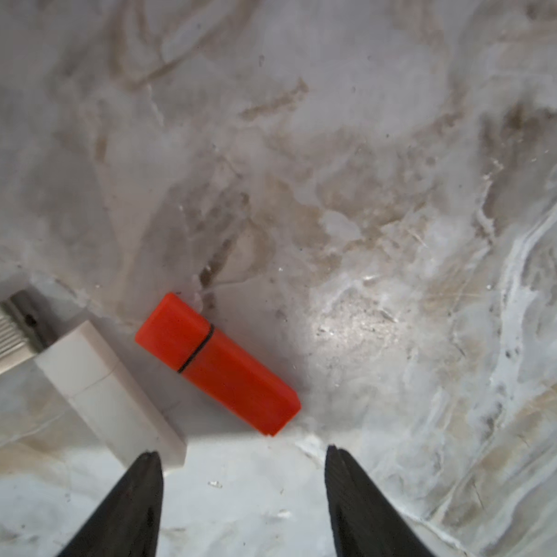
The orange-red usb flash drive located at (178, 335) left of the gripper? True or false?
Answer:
True.
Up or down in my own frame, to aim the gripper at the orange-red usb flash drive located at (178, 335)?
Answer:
Up.
